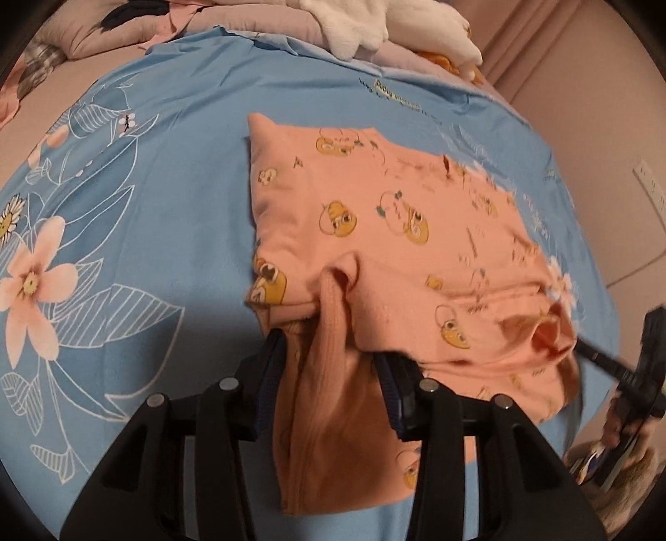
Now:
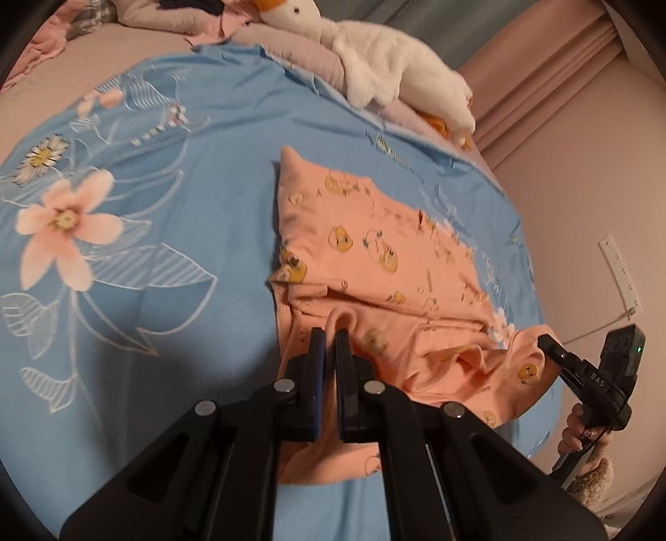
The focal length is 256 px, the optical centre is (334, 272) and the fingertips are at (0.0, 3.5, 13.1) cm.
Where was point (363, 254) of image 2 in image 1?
[378, 229]
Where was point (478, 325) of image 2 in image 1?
[534, 286]
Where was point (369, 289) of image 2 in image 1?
[393, 278]
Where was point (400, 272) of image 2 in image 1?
[433, 241]
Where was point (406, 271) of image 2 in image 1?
[440, 237]
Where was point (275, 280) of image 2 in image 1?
[251, 301]
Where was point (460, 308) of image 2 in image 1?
[514, 273]
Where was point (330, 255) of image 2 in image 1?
[326, 247]
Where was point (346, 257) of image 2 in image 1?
[351, 242]
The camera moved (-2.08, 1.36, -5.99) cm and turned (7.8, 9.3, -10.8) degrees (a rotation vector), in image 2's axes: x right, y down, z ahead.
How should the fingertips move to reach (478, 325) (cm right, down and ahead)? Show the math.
Match in image 1: (534, 286)
Lens distortion: too large to triangulate
Depth by eye ≈ 30.7 cm
Right of the camera ≈ 19.8 cm
Down from the camera ≈ 7.2 cm
From the fingertips = (right, down, depth) - fingertips = (19.8, 7.2, 30.7) - (0.0, 3.5, 13.1) = (19.8, 3.7, 17.6) cm
Is that point where the fingertips would close? no
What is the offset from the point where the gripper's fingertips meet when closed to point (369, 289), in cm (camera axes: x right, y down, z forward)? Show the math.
Match in image 1: (393, 278)
Lens distortion: small
With the camera's turn undone = (393, 278) rotated by (-7.8, -9.3, 10.8) degrees = (346, 320)
Parallax in y = 320 - 289 = 31 px
Pixels from centre = 320 - 272 = 48 px
Depth = (focal length * move down - pixels from centre * move ahead) / parallax = (256 * 1.36 - 48 * (-5.99)) / 31 = (348.16 - (-287.52)) / 31 = 635.68 / 31 = 20.5 cm
Right of the camera = (x - centre x) * depth / focal length = (369 - 334) * 20.5 / 256 = 2.8 cm
Down from the camera = (y - centre y) * depth / focal length = (289 - 272) * 20.5 / 256 = 1.4 cm
From the fingertips = (right, down, depth) - fingertips = (2.8, 1.4, 20.5) - (0.0, 3.5, 13.1) = (2.8, -2.1, 7.4) cm
Is that point where the fingertips would close? no
